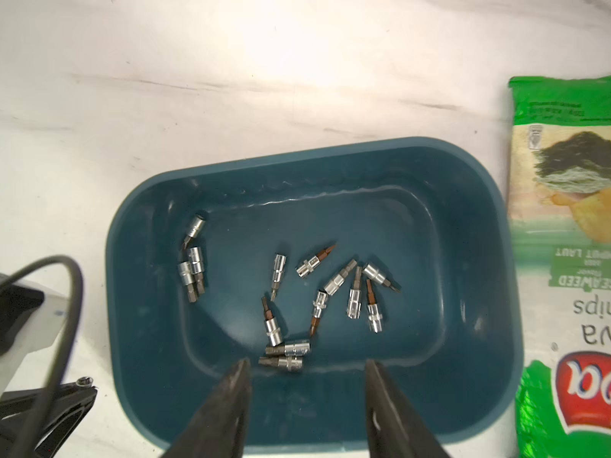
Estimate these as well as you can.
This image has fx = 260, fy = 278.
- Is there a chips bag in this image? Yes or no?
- yes
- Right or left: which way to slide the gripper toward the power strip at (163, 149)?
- The camera can't see the power strip from here.
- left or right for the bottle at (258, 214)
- I don't see a bottle.
